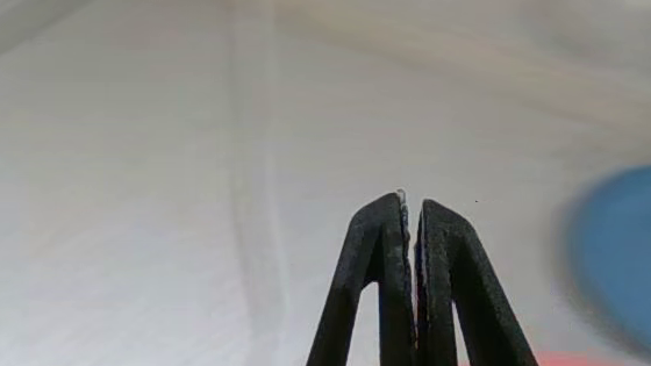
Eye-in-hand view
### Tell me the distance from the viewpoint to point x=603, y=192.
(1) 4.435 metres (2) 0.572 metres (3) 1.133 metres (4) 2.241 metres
(2) 0.572 metres

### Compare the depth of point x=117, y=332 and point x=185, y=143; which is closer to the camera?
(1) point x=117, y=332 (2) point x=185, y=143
(1) point x=117, y=332

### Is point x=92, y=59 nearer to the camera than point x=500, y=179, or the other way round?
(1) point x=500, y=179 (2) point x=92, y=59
(1) point x=500, y=179

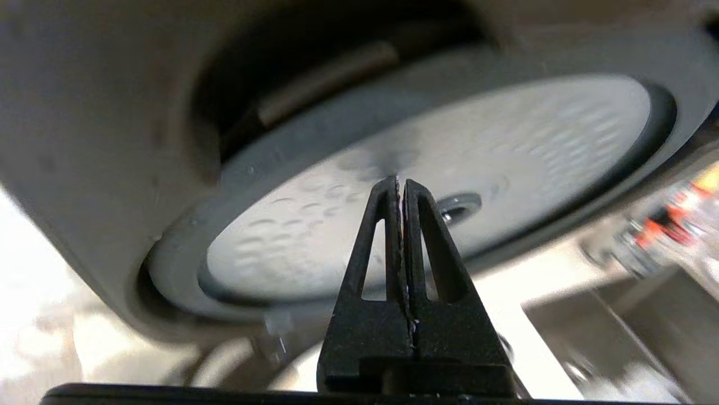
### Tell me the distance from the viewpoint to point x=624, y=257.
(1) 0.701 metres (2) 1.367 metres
(1) 0.701 metres

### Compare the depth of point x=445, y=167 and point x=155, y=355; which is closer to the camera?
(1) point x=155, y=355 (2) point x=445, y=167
(2) point x=445, y=167

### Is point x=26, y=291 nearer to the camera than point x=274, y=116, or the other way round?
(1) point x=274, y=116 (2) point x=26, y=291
(1) point x=274, y=116

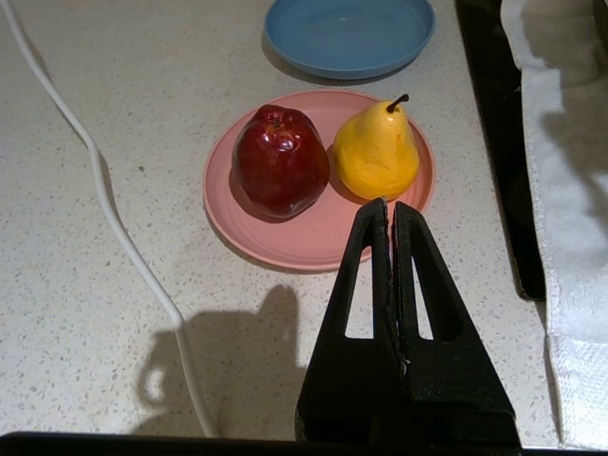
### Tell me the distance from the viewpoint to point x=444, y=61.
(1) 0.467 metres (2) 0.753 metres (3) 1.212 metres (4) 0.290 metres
(1) 0.467 metres

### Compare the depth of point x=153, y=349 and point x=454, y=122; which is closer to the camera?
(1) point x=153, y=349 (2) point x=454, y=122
(1) point x=153, y=349

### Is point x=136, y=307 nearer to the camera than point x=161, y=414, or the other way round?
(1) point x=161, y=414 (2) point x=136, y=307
(1) point x=161, y=414

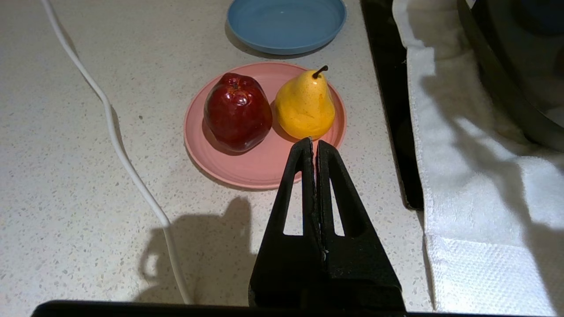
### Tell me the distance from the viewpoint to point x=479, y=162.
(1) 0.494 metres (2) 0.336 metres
(2) 0.336 metres

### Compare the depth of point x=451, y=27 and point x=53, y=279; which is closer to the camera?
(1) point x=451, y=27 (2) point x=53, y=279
(2) point x=53, y=279

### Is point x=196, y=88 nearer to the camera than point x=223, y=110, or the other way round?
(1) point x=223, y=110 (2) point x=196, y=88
(1) point x=223, y=110

